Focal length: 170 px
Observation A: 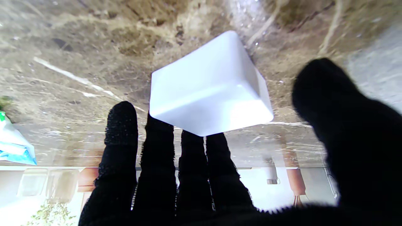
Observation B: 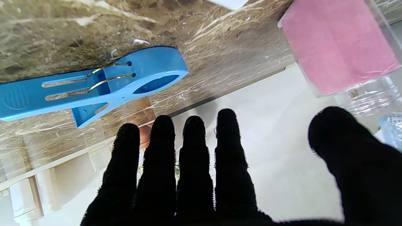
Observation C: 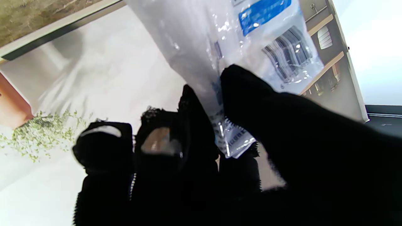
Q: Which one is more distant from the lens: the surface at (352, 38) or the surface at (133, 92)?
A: surface at (352, 38)
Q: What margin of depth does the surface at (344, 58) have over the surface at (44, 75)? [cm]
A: 45.4
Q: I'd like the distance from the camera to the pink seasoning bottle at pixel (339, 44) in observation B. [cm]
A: 15.3
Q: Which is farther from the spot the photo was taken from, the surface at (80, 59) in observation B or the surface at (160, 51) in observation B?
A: surface at (160, 51) in observation B
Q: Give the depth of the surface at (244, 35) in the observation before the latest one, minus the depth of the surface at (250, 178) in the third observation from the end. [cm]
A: -47.2
